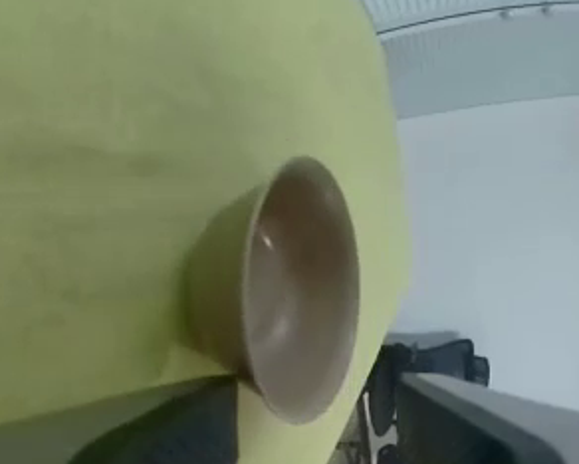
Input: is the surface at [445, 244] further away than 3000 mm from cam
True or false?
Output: False
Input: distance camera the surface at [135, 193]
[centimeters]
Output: 12.3 cm
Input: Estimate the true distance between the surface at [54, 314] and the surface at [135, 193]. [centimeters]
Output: 5.8 cm
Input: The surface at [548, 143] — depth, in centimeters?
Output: 122.0 cm
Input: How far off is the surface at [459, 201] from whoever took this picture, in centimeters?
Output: 150.4 cm
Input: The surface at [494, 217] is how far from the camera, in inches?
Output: 56.6 in
